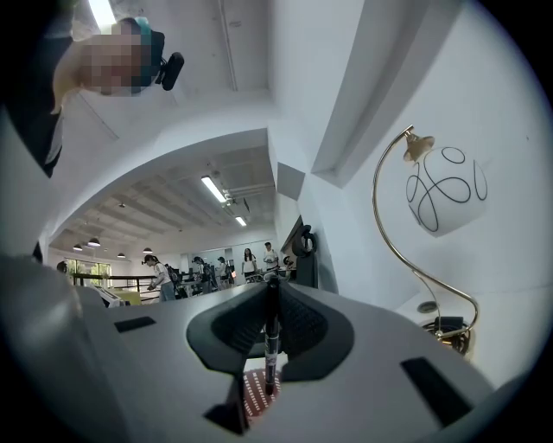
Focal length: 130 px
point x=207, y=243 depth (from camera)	478.1 centimetres.
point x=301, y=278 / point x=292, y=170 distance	71.2 centimetres.
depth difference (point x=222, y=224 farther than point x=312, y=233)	410.9 centimetres.
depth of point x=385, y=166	40.5 centimetres.
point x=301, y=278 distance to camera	79.0 centimetres.
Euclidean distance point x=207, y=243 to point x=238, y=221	150.3 centimetres.
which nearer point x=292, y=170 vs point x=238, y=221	Point x=292, y=170.
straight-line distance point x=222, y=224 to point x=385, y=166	530.3 centimetres.
